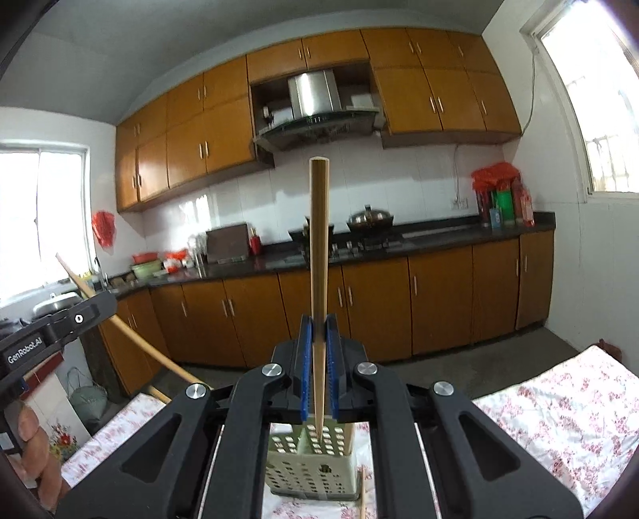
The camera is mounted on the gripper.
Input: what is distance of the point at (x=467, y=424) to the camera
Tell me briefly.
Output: Along the camera's viewing axis, the point at (x=467, y=424) is 0.05 meters out.
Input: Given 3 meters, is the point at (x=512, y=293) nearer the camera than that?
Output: yep
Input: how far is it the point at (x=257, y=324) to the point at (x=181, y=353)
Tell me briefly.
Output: As the crow flies, the point at (x=257, y=324) to the point at (x=181, y=353) is 0.83 meters.
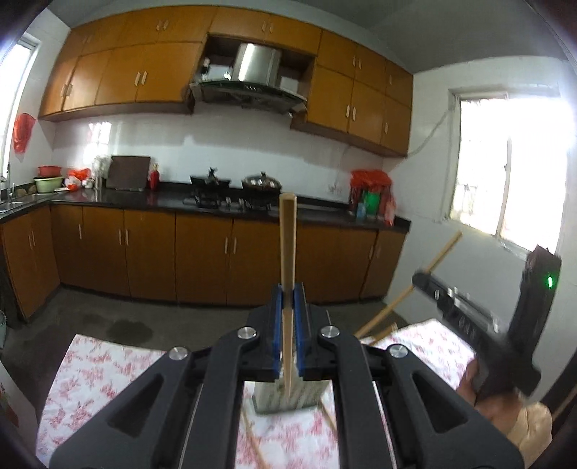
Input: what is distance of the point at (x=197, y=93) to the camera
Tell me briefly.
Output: Along the camera's viewing axis, the point at (x=197, y=93) is 1.34 meters out.
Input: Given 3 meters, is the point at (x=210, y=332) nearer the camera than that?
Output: yep
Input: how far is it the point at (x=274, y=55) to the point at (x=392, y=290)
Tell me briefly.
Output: As the crow flies, the point at (x=274, y=55) to the point at (x=392, y=290) is 2.40 meters.
